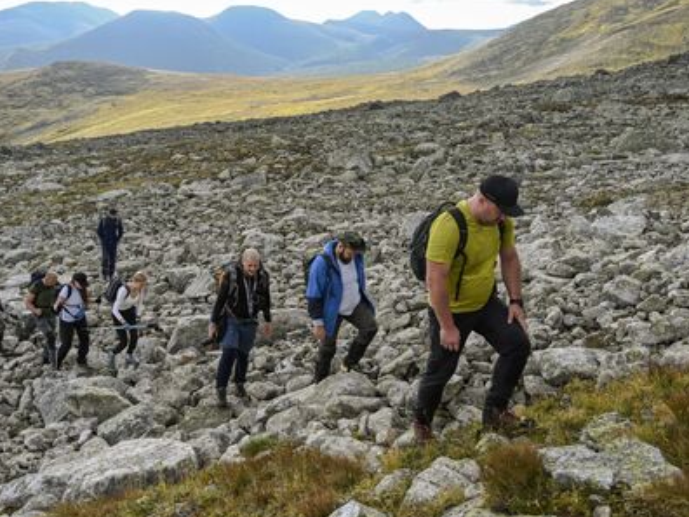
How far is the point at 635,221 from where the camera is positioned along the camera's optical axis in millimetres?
17311

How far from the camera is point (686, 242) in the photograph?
1516cm

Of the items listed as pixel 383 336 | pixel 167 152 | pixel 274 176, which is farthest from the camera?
pixel 167 152

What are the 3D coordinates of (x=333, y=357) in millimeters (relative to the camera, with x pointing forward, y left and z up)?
(11926, 201, -1644)

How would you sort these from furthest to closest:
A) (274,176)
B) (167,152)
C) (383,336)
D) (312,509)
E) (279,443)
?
1. (167,152)
2. (274,176)
3. (383,336)
4. (279,443)
5. (312,509)

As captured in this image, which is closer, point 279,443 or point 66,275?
point 279,443

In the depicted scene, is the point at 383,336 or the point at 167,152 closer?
the point at 383,336

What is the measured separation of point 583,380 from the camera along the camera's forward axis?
943cm

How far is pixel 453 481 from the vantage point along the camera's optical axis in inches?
276

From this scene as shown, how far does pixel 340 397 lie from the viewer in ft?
33.3

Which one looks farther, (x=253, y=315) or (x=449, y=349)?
(x=253, y=315)

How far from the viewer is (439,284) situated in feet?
24.1

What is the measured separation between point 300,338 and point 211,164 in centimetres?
2726

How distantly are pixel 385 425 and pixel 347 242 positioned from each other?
2990 millimetres

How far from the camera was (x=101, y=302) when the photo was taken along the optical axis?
751 inches

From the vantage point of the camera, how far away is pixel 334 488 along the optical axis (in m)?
7.57

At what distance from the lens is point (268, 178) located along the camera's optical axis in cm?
3473

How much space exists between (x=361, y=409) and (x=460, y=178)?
69.2 feet

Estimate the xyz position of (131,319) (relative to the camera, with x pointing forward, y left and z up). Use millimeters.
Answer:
(14599, 4456, -1276)

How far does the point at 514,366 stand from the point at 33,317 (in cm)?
1242

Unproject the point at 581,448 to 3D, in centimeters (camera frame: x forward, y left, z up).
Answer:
(692, -218, -176)

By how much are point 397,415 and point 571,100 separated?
41717 mm

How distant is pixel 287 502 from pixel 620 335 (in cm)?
591
